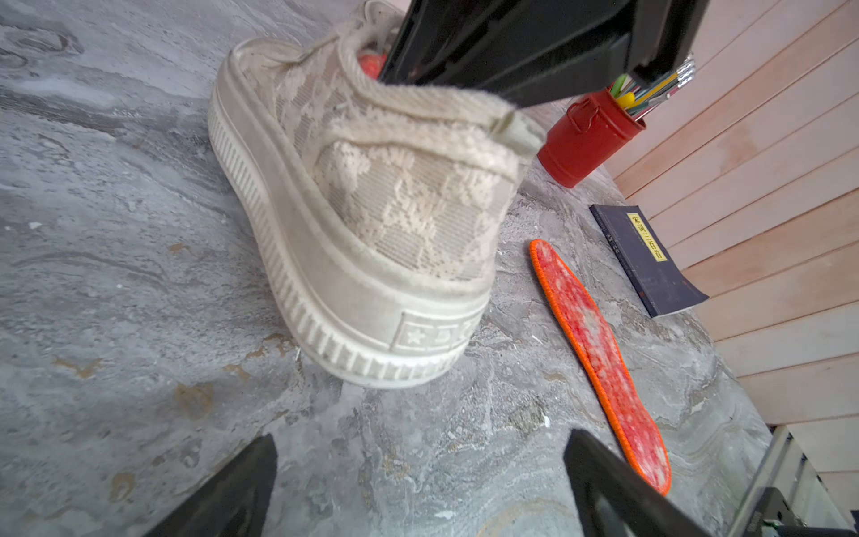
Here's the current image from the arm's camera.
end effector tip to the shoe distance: 7.8 centimeters.
